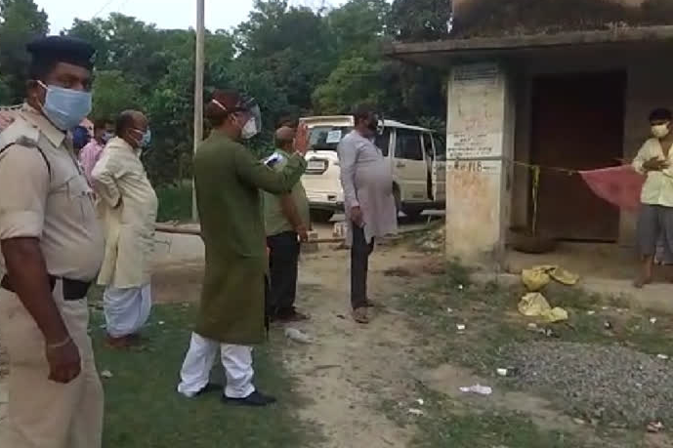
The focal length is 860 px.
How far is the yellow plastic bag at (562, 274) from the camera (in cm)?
796.5
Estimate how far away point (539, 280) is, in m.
7.797
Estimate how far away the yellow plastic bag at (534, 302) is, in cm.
743.0
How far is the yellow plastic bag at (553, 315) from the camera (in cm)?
719.9
